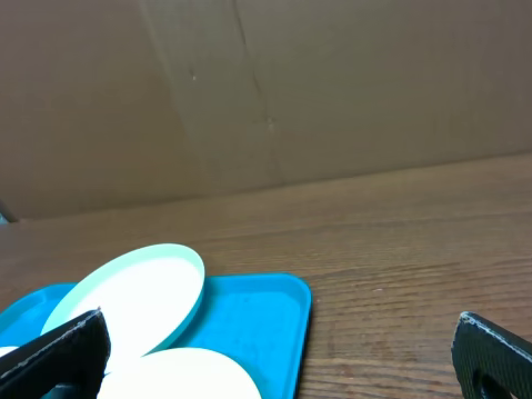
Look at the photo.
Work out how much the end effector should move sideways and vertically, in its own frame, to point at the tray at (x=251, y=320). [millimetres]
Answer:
Left by 29 mm, down by 193 mm
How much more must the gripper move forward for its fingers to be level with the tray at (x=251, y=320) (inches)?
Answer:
~8.2 in
